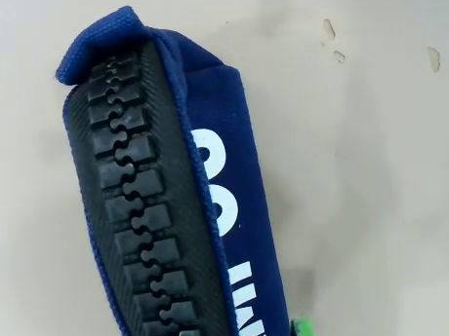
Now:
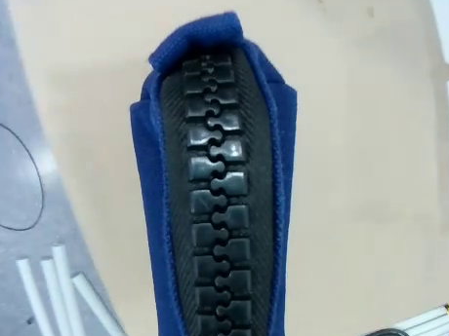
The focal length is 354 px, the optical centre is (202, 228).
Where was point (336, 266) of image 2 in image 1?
out of view
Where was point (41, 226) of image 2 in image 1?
hidden
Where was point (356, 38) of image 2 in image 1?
[405, 119]
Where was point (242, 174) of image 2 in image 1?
moved
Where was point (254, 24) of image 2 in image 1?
hidden
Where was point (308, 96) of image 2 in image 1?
[291, 248]
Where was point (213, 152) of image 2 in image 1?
moved
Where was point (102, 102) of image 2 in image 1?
out of view
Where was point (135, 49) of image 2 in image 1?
out of view
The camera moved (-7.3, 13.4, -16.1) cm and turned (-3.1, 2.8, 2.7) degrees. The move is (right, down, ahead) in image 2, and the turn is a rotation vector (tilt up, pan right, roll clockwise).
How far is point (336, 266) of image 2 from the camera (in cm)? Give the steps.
Same point in image 1: out of view, so can't triangulate
Depth by eye ≈ 41.0 cm
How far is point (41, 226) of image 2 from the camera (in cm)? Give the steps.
Same point in image 1: hidden, so can't triangulate
Depth by eye ≈ 136.0 cm
